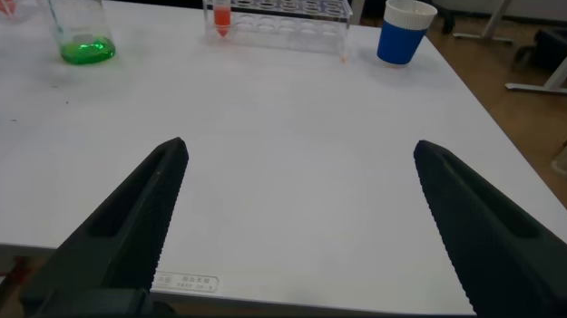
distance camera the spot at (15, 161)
28.0 cm
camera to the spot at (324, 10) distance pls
49.8 cm
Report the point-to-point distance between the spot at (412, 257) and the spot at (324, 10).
42.0 cm
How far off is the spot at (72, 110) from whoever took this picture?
34.4 cm
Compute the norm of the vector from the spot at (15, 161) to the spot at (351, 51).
50.1 cm
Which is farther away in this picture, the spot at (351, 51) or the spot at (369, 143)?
the spot at (351, 51)
